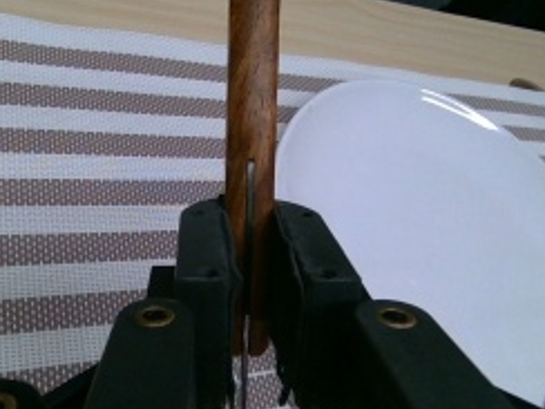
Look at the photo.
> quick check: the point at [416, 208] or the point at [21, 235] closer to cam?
The point at [21, 235].
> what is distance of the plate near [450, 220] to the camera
About 255 millimetres.
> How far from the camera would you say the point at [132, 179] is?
About 190 millimetres.
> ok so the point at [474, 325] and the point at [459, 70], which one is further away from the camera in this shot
The point at [459, 70].
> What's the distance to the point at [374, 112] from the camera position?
About 260 millimetres.
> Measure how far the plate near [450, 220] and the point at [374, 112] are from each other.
About 66 millimetres.
